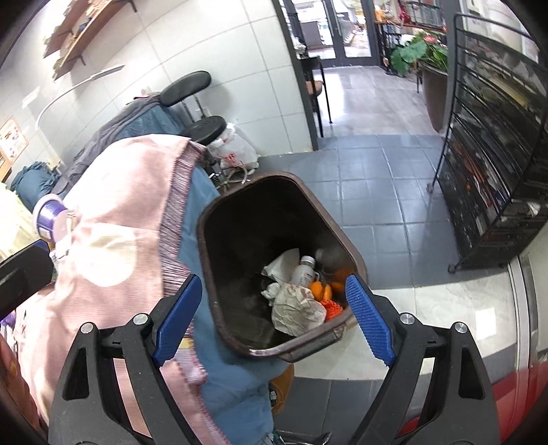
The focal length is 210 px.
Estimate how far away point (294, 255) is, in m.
0.552
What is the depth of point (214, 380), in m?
0.165
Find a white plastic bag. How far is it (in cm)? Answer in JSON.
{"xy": [235, 152], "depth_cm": 114.7}
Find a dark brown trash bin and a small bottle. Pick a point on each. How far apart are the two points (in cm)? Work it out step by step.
Dark brown trash bin: at (273, 215), depth: about 46.8 cm
Small bottle: at (303, 275), depth: about 51.1 cm
Difference in the image plane: about 16.6 cm
Depth difference = 51.1 - 46.8 = 4.3 cm
Total distance = sqrt(difference in the image plane^2 + depth difference^2) = sqrt(16.6^2 + 4.3^2) = 17.1 cm
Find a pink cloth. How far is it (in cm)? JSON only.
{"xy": [120, 265], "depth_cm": 14.5}
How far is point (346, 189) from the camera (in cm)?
102.3
